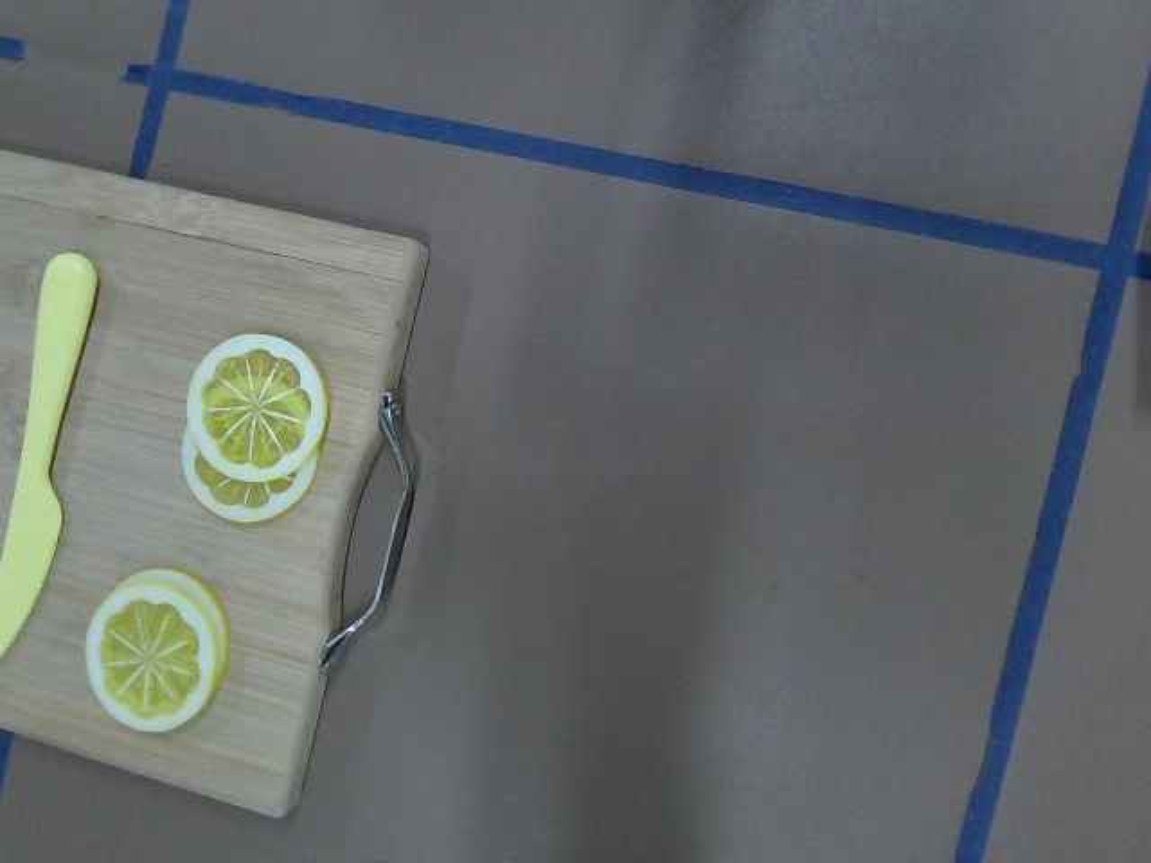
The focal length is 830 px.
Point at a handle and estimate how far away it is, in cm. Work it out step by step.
Position in the image: (69, 274)
Edges: (37, 475), (74, 255)
Span in the image = sqrt((74 - 37)^2 + (475 - 255)^2) = 223 px
Physical span ≈ 9.1 cm
Depth = focal length * physical span / span in the image = 830 * 9.1 / 223 = 33.9 cm
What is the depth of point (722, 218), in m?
0.324
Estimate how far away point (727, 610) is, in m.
0.320
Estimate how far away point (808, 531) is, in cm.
31.7
